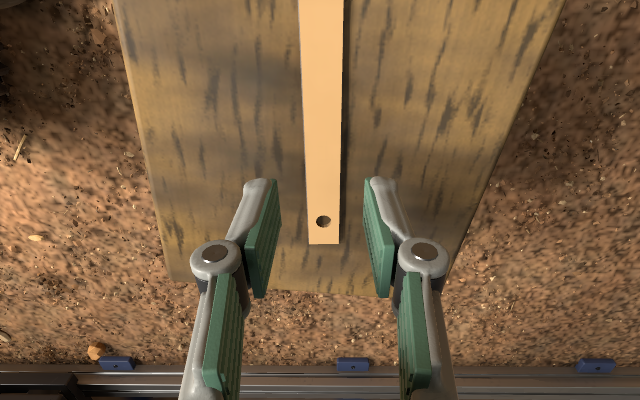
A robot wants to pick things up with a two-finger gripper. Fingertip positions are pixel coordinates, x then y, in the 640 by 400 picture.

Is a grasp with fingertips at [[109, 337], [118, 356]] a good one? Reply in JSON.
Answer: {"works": false, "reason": "misses"}

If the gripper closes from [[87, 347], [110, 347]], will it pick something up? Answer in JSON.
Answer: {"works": true}

